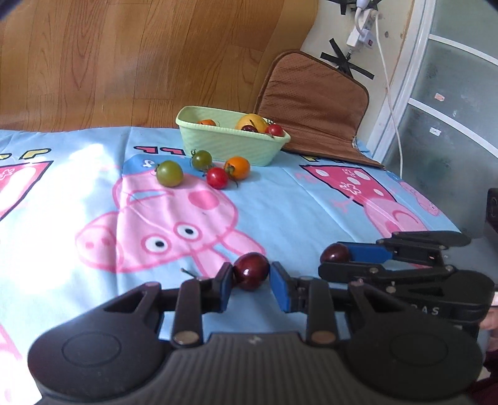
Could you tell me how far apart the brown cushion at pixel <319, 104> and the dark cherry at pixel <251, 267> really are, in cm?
About 55.7 cm.
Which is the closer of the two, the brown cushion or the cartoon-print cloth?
The cartoon-print cloth.
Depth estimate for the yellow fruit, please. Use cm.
About 35.5 cm.
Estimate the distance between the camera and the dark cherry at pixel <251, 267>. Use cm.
About 14.5 cm.
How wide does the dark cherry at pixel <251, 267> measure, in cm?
About 2.2 cm.
